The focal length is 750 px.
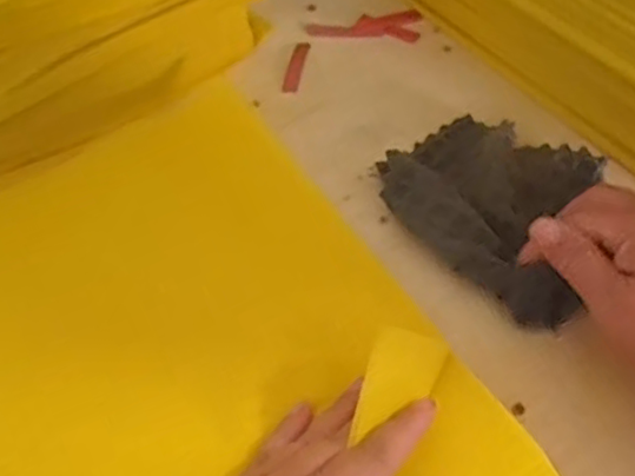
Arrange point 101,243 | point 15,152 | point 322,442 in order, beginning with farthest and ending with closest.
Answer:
point 15,152 > point 101,243 > point 322,442

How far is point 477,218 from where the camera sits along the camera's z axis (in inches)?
15.62

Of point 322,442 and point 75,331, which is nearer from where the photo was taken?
point 322,442

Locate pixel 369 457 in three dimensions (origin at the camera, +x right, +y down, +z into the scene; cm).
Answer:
(2.1, 8.7, 29.5)

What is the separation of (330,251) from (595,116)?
0.600 feet

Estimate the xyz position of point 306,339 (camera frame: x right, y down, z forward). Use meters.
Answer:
(-0.005, 0.050, 0.364)

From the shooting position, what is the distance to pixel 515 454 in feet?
1.045

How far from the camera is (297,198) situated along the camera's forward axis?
0.405 meters

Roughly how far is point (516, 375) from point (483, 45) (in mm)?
227

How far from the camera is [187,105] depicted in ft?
1.476

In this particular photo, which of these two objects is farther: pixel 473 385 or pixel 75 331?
pixel 75 331

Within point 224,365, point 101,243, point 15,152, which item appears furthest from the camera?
point 15,152

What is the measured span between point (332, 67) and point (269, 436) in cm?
26.6

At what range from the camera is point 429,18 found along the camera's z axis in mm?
519

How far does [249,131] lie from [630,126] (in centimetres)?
21.5

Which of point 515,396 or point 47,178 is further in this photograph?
point 47,178

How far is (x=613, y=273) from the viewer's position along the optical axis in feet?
1.083

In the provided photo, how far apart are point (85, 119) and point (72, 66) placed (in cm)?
3.5

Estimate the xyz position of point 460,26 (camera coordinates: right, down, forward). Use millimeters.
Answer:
(95, -141, 497)

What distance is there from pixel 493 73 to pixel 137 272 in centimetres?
25.8

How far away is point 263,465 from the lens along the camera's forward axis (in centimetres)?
31.5

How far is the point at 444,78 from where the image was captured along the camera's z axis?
1.595 feet

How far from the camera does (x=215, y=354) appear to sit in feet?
1.208
